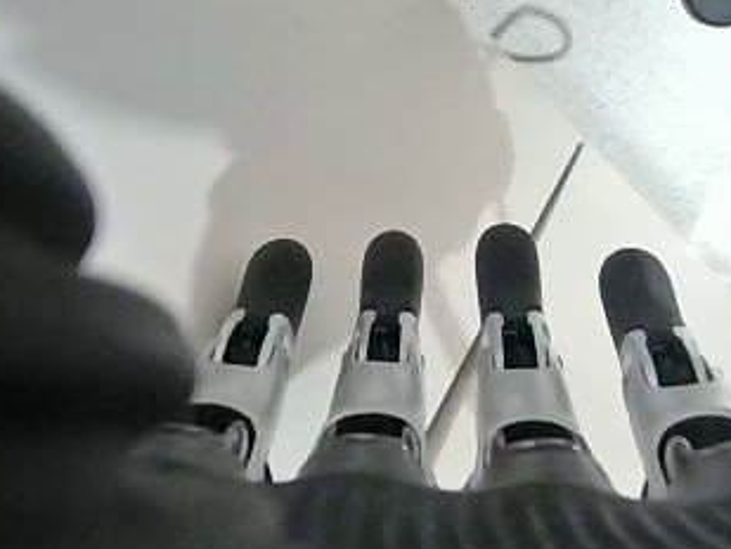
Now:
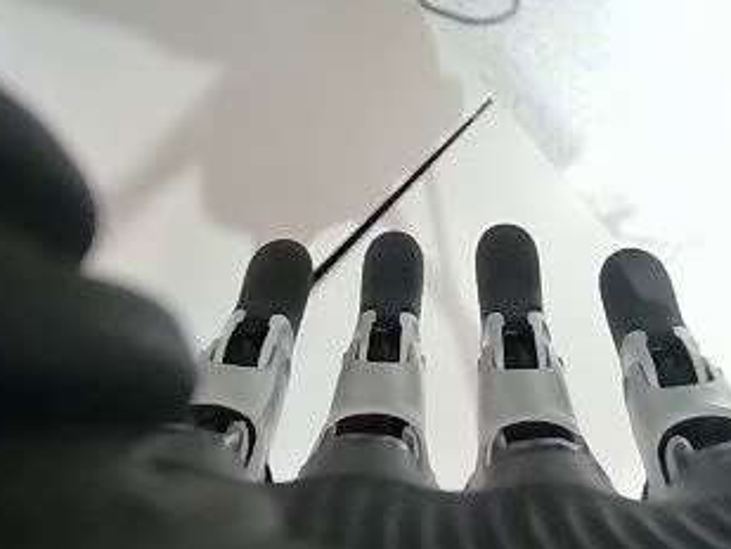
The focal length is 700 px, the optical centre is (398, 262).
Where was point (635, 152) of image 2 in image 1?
[730, 187]
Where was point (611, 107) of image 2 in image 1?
[702, 141]
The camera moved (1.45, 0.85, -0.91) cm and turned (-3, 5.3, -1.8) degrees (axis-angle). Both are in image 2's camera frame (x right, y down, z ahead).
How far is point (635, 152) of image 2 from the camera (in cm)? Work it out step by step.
Match in image 1: (730, 187)
Lens distortion: small
With the camera's turn undone = (730, 187) rotated by (3, -5.3, 1.8) degrees = (658, 162)
Shift in x = 658 − 635 = 23 px
Pixels from centre = 658 − 398 = 260 px
Depth = (focal length × move right − pixels from centre × move ahead) ÷ shift = (700 × 1.45 − 260 × (-0.91)) ÷ 23 = (1015 − (-236.6)) ÷ 23 = 1251.6 ÷ 23 = 54.4 cm
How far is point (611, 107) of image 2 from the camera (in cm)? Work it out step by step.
Match in image 1: (702, 141)
Lens distortion: small
With the camera's turn undone = (702, 141) rotated by (3, -5.3, 1.8) degrees = (634, 116)
Shift in x = 634 − 611 = 23 px
Pixels from centre = 634 − 398 = 236 px
Depth = (focal length × move right − pixels from centre × move ahead) ÷ shift = (700 × 1.45 − 236 × (-0.91)) ÷ 23 = (1015 − (-214.76)) ÷ 23 = 1229.76 ÷ 23 = 53.5 cm
